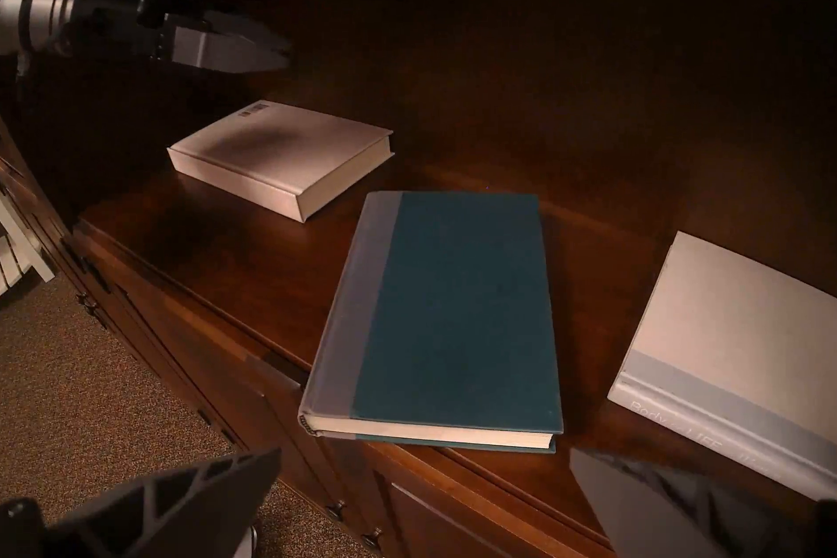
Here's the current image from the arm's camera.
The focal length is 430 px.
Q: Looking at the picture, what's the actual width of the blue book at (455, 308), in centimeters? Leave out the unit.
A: 15.9
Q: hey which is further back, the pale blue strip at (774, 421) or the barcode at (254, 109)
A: barcode
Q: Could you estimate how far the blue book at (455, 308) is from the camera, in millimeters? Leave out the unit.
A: 308
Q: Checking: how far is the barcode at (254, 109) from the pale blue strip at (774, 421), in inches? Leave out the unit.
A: 25.9
